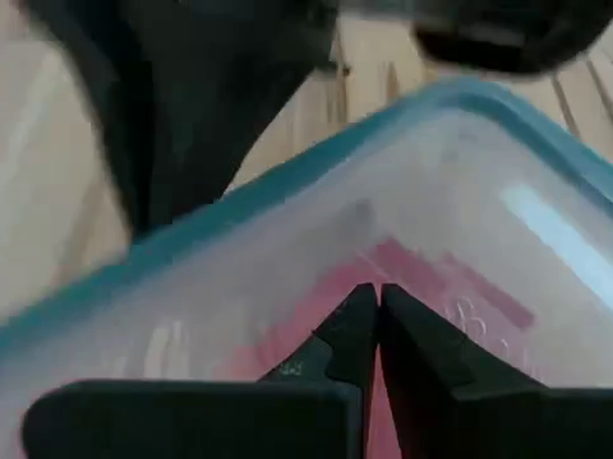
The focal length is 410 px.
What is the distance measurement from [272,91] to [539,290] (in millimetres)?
109

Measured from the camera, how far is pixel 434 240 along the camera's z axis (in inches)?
5.65

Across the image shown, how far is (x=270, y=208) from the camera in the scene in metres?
0.150

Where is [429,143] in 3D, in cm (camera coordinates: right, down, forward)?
(4.9, -3.4, 16.2)

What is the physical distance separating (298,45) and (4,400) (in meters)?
0.129

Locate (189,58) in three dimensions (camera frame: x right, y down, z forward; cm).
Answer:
(-2.5, -3.7, 9.1)

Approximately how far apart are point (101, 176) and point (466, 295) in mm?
139

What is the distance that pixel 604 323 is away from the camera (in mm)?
131

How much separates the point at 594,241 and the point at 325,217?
100 mm

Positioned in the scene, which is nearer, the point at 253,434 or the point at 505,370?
the point at 253,434

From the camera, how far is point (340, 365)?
6.4 cm

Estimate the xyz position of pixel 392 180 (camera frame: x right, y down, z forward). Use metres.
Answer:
(0.033, -0.019, 0.155)

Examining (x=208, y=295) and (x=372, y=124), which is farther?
(x=372, y=124)

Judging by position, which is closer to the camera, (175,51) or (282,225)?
(175,51)

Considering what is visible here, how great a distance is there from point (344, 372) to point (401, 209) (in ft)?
0.317

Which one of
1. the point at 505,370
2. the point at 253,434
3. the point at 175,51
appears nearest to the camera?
the point at 253,434

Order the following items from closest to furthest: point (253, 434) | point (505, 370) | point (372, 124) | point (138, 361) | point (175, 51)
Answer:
point (253, 434), point (505, 370), point (175, 51), point (138, 361), point (372, 124)

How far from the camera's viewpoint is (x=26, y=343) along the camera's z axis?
131mm

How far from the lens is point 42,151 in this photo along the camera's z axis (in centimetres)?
16.5

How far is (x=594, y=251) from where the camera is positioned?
14.2 cm

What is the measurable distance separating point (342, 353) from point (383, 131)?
0.115 meters

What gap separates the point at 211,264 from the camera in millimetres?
141

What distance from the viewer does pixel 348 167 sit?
15.8cm
